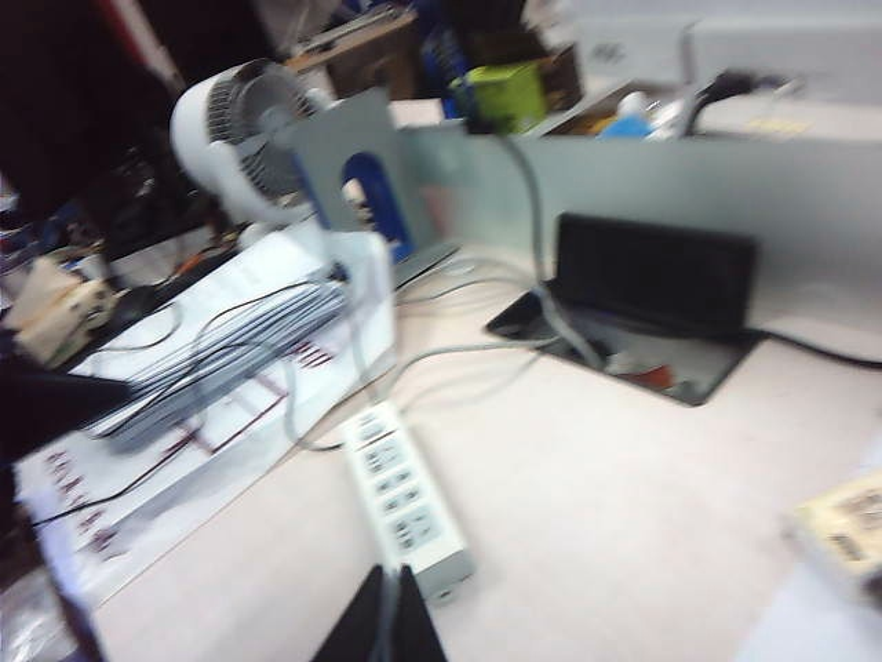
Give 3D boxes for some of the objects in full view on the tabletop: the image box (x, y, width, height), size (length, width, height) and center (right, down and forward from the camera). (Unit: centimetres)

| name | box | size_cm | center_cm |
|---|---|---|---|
| white power strip | [340, 401, 134, 199] | [18.7, 5.6, 3.6] | [-3.3, 13.2, 50.5] |

